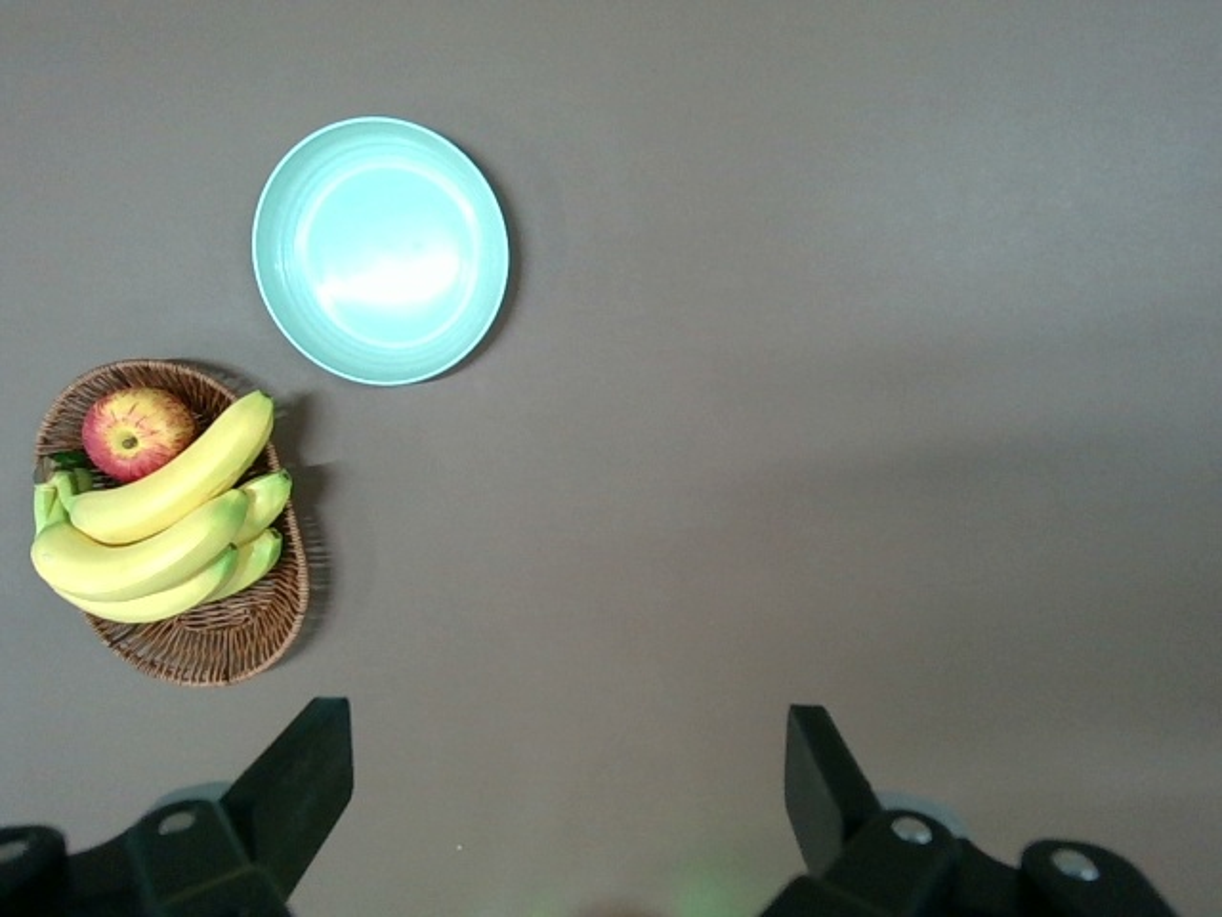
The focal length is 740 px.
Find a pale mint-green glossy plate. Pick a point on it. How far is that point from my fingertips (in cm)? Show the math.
Where the fingertips would meet: pixel (570, 746), depth ≈ 16.4 cm
Pale mint-green glossy plate: pixel (379, 243), depth ≈ 58.0 cm
Ahead = object depth - fingertip depth = 58.0 - 16.4 = 41.6 cm
Right of the fingertips ≈ -17.7 cm
Down from the fingertips ≈ -23.8 cm
Distance = √(ahead² + right² + down²) = √(41.6² + (-17.7)² + (-23.8)²) = 51.1 cm
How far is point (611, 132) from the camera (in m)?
0.565
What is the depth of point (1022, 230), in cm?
57.1
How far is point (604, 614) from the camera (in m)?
0.639
